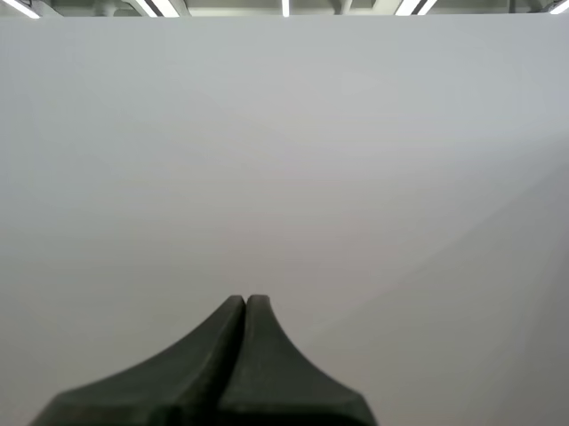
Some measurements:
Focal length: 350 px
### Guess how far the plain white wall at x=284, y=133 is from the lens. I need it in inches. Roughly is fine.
18 in.

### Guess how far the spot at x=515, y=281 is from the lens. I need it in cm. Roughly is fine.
46 cm.

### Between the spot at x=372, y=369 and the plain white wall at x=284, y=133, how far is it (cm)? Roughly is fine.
36 cm.

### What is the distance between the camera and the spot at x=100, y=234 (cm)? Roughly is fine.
49 cm.

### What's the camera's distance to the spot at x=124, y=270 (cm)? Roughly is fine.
49 cm.

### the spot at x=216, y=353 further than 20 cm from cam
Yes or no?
No.

